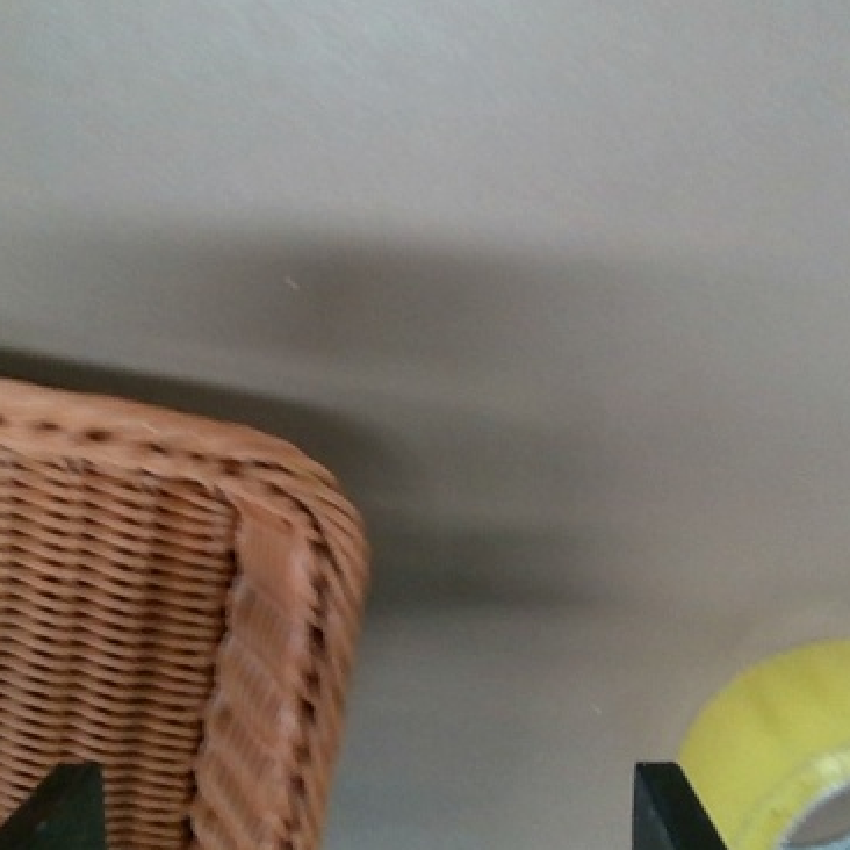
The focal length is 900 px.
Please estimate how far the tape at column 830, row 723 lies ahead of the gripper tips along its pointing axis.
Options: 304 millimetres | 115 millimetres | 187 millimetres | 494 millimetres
115 millimetres
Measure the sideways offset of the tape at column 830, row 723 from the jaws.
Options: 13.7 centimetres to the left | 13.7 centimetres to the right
13.7 centimetres to the right
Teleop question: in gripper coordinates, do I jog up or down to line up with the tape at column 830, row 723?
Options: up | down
down
